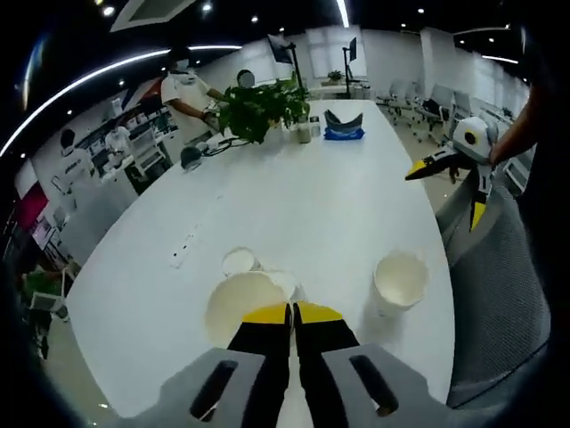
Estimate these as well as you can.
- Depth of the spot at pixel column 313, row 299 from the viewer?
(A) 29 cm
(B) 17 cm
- A
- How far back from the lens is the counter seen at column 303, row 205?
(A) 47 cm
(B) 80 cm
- A
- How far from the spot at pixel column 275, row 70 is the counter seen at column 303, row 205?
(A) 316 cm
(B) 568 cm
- B
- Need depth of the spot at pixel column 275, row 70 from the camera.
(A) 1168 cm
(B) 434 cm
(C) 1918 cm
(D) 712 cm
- B
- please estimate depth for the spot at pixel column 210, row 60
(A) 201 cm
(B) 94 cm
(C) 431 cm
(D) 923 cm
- C
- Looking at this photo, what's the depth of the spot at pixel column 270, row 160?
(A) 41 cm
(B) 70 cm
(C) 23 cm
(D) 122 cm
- B
